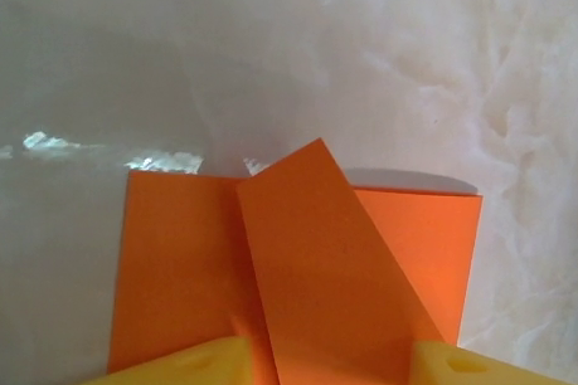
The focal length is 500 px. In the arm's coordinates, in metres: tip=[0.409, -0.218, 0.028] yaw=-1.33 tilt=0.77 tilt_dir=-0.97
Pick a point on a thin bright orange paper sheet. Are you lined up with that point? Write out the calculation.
Thin bright orange paper sheet: pixel (185, 287)
Where the gripper would land if lowered vertically: (311, 350)
Error right in the image ≈ -0.022 m
Error up in the image ≈ 0.018 m
Image right, in the arm's axes = (cos(yaw), sin(yaw)) = (cos(-1.33), sin(-1.33)) = (0.238, -0.971)
Image up, in the arm's axes = (-sin(yaw), cos(yaw)) = (0.971, 0.238)
Move = error right · image right + error up · image up = -0.022 · (0.238, -0.971) + 0.018 · (0.971, 0.238) = (0.012, 0.026) m
Target = tip + move = (0.409, -0.218) + (0.012, 0.026) = (0.421, -0.192) m
Length of the move = √(0.012² + 0.026²) = 0.029 m
Lined up (within 0.02 m)? 0.029 ≥ 0.02, so no
